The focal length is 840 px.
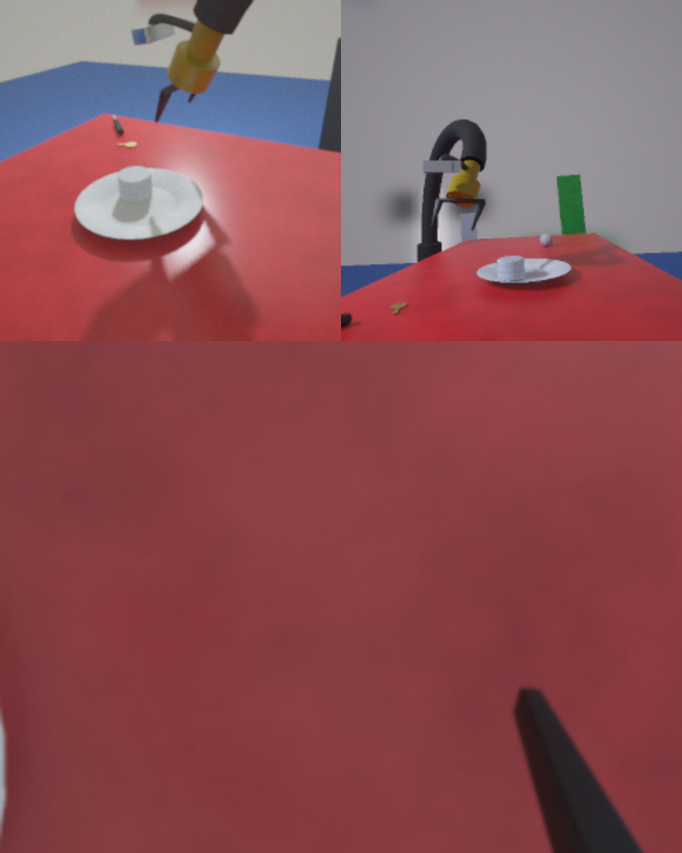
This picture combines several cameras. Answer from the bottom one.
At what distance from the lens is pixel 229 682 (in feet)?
0.684

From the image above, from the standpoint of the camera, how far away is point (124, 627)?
0.201 metres

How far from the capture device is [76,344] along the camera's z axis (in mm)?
189

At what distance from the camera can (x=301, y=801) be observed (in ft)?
0.711

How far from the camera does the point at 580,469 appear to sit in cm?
21.7

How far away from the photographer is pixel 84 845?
0.208 meters

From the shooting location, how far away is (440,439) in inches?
8.22

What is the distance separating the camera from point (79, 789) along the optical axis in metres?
0.206
